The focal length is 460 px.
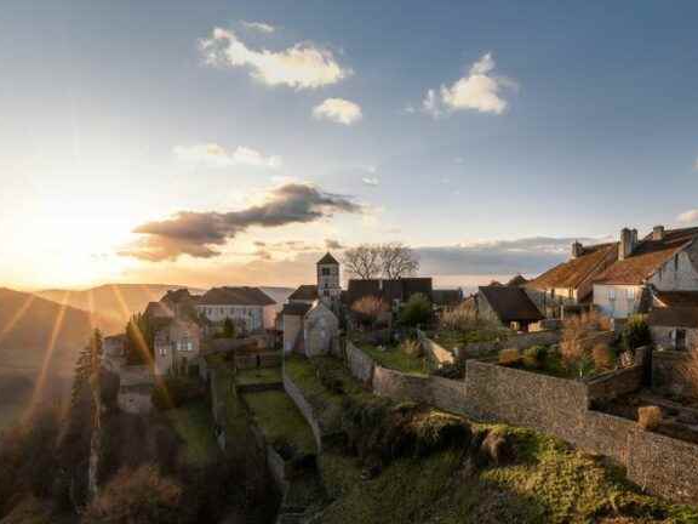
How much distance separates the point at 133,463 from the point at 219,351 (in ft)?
47.0

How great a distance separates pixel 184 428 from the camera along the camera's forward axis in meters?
34.5

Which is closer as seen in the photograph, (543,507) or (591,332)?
(543,507)

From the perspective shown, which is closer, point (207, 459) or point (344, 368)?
point (207, 459)

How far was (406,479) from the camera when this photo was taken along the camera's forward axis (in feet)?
65.0

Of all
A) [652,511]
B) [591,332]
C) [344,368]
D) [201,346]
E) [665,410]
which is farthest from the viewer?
[201,346]

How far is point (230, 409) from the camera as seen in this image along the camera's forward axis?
109ft

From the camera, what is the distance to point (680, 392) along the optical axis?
1829 cm

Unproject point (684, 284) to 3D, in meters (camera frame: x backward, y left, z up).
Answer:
(-29.36, -21.79, -1.50)

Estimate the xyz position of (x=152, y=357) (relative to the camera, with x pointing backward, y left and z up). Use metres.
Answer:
(-42.15, 17.76, -8.65)

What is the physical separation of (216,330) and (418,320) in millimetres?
26824

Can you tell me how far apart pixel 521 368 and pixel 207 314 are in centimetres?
5086

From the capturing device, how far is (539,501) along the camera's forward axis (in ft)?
47.4

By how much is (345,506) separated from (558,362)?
486 inches

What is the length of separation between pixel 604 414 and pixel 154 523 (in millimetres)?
25048

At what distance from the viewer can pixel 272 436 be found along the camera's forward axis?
2915 centimetres

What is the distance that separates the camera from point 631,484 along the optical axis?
13.8m

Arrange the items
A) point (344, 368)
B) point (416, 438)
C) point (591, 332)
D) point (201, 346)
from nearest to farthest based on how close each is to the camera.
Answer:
point (416, 438) → point (591, 332) → point (344, 368) → point (201, 346)

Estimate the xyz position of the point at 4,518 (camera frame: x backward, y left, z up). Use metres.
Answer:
(-39.97, 29.23, -21.81)

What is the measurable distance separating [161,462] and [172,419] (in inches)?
187

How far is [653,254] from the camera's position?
103ft

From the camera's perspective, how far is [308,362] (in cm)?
4023

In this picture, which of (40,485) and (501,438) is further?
(40,485)
